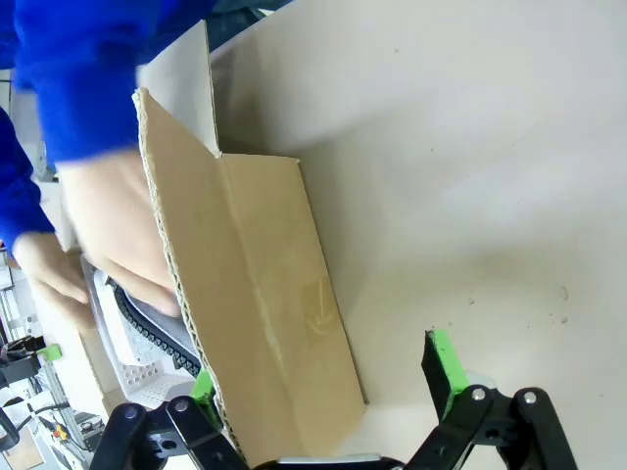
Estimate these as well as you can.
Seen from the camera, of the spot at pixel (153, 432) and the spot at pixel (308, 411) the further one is the spot at pixel (308, 411).
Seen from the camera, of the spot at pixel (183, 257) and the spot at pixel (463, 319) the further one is the spot at pixel (463, 319).
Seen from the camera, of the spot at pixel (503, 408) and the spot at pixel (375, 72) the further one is the spot at pixel (375, 72).
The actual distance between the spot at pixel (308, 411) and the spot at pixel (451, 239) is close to 6.7 inches.
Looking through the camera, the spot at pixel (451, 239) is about 10.2 inches away.
